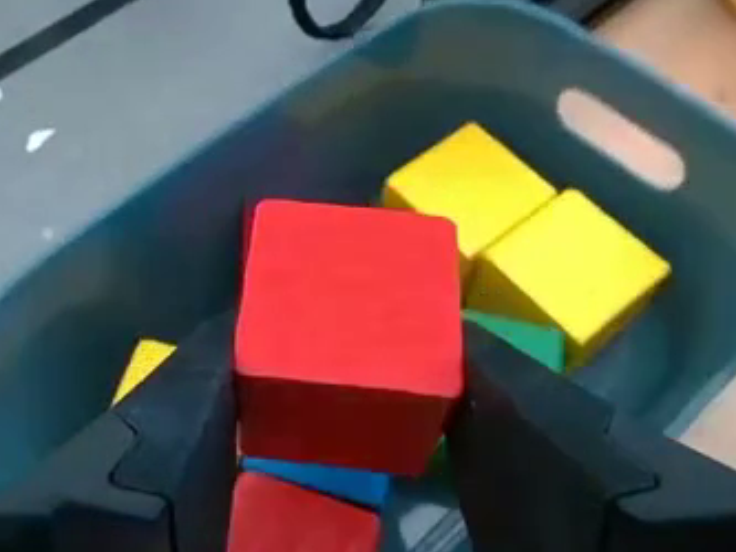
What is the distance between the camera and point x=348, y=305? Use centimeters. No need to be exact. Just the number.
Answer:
10
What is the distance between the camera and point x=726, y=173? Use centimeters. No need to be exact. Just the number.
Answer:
16
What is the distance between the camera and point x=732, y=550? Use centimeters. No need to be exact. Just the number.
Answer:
5
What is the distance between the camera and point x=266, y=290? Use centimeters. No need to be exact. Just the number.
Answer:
10
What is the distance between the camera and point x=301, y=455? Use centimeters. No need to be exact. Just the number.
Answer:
11
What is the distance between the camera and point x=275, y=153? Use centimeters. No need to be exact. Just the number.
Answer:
16
